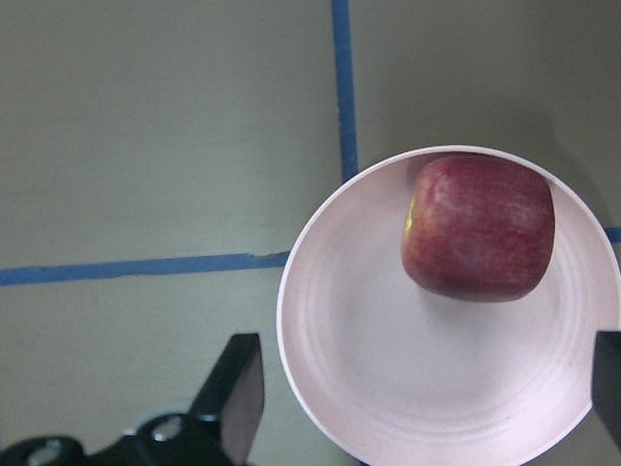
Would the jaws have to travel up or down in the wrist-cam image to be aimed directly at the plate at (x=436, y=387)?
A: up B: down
B: down
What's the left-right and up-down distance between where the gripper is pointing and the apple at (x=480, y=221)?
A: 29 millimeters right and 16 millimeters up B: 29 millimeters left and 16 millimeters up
A: 29 millimeters right and 16 millimeters up
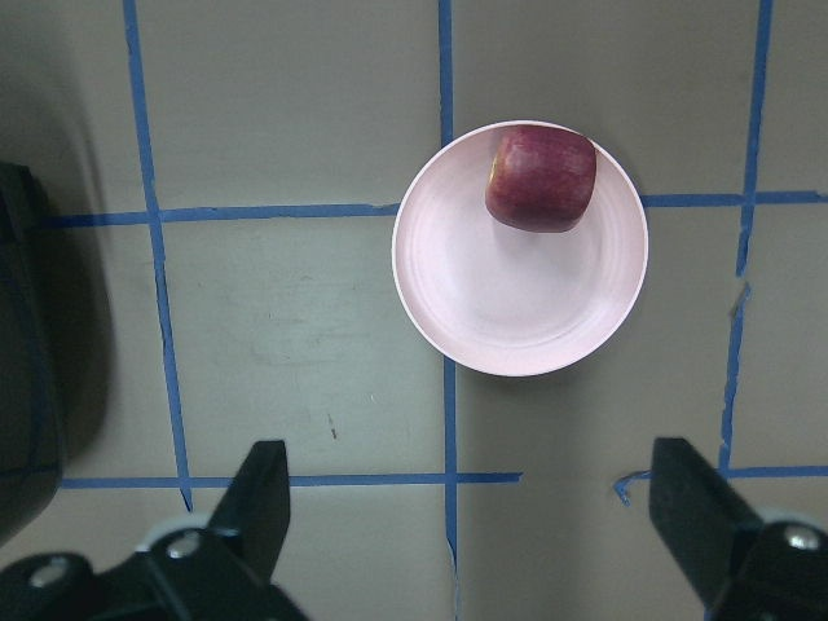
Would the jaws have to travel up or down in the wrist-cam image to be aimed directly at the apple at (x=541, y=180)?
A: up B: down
A: up
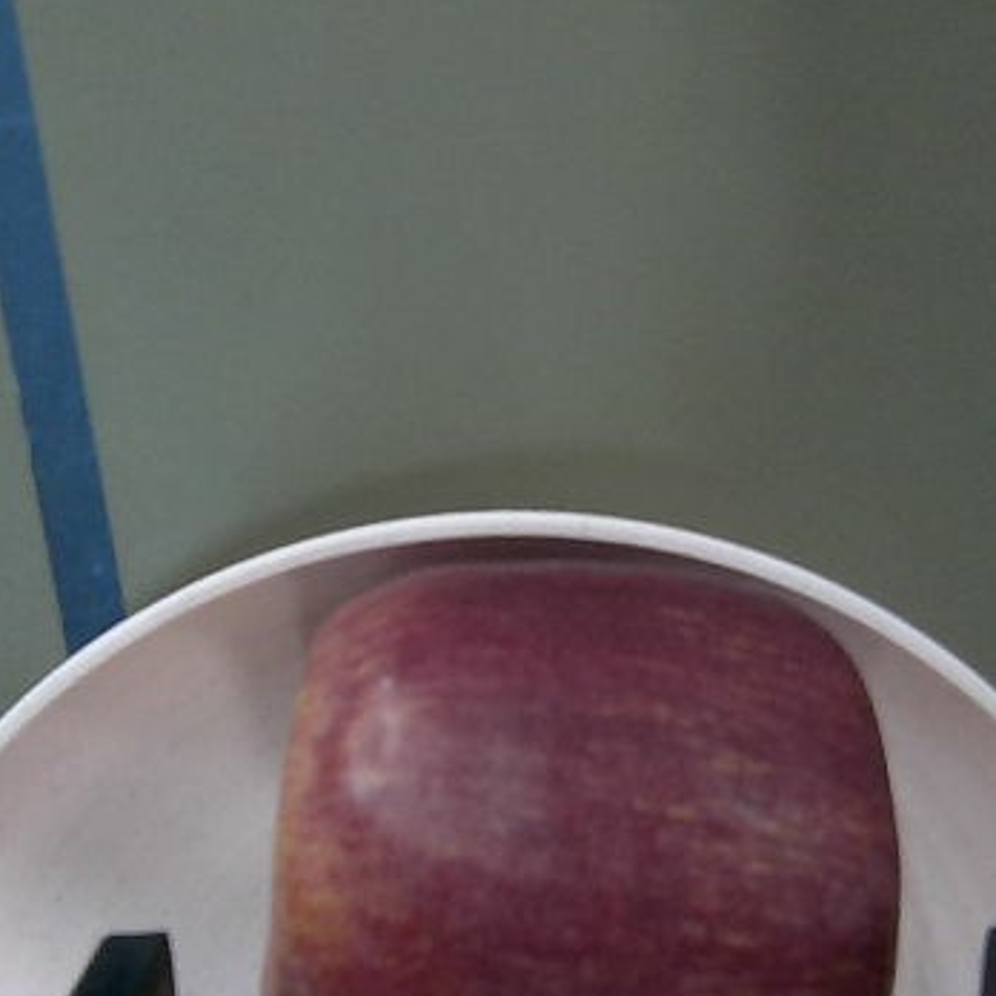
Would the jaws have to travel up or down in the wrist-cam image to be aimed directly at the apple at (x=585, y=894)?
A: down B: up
B: up
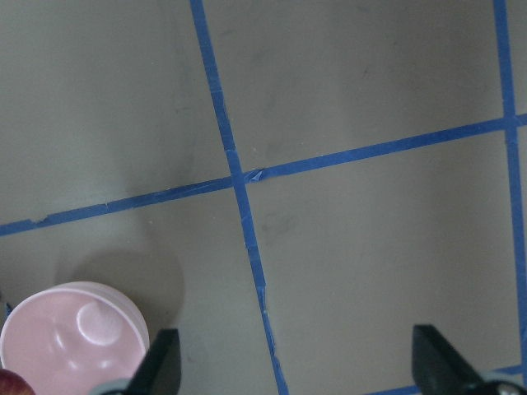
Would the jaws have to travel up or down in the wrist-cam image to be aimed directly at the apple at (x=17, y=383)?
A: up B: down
B: down
